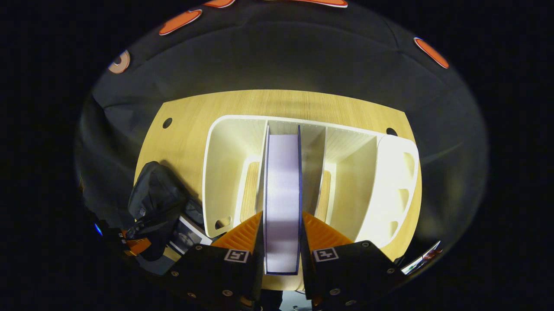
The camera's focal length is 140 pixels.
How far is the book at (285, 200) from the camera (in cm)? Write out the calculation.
True size: about 4.0 cm
Endpoints: (263, 201), (302, 200)
Apparent size = sqrt((302 - 263)^2 + (201 - 200)^2) = 39 px
Distance from the camera = focal length * true size / apparent size = 140 * 4.0 / 39 = 14.4 cm
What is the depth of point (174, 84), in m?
0.32
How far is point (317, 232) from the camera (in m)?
0.10
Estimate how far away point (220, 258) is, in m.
0.06
